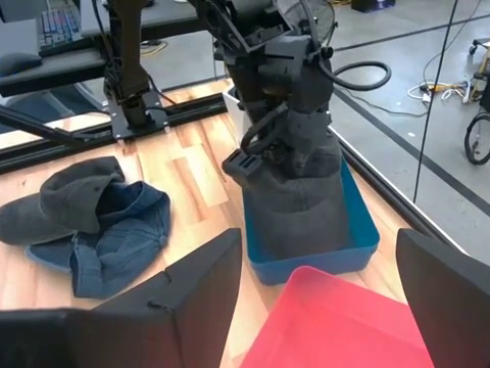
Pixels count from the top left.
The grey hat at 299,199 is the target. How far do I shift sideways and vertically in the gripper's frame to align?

Move the gripper 1 mm to the right and 131 mm down.

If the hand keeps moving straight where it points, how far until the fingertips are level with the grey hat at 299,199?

Roughly 346 mm ahead of the tips.

